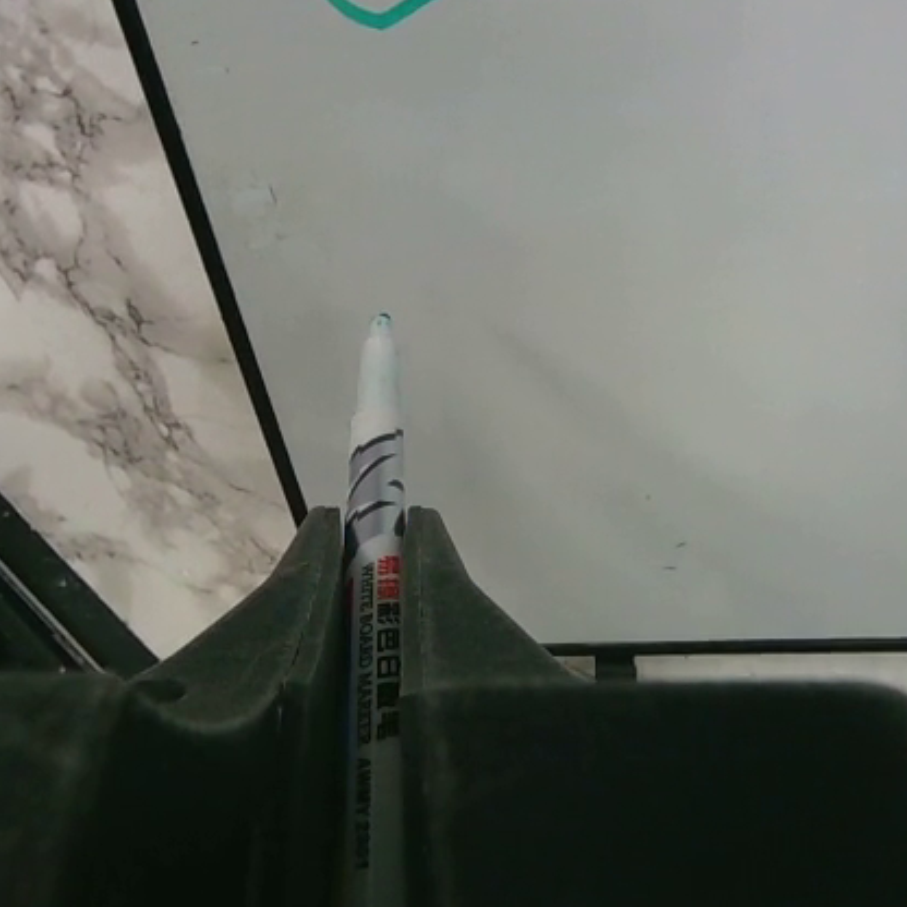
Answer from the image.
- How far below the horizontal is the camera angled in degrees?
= 77
